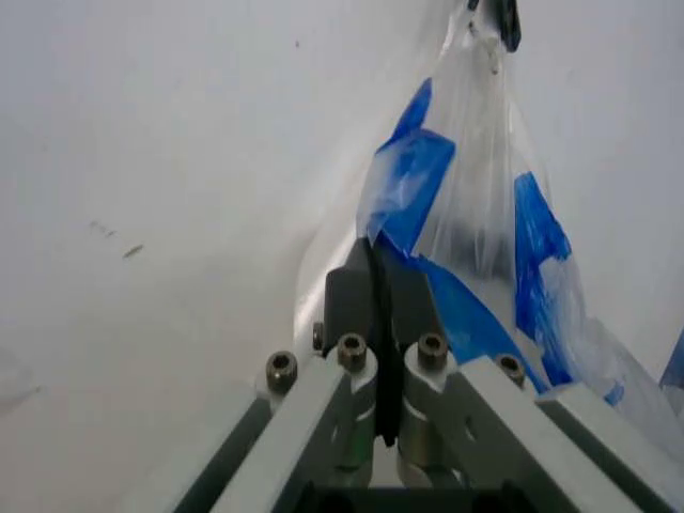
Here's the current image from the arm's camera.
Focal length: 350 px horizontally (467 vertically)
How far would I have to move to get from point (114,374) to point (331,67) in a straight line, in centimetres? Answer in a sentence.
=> Measured in 3D, the distance from point (114,374) to point (331,67) is 22.6 centimetres.
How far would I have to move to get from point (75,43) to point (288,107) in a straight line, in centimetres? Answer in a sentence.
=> Measured in 3D, the distance from point (75,43) to point (288,107) is 11.9 centimetres.
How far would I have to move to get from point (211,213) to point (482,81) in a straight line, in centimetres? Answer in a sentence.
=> Measured in 3D, the distance from point (211,213) to point (482,81) is 21.4 centimetres.
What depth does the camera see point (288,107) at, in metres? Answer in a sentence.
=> The depth of point (288,107) is 0.234 metres.
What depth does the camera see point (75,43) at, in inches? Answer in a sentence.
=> Point (75,43) appears at a camera distance of 7.3 inches.
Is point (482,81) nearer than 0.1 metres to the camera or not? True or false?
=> false
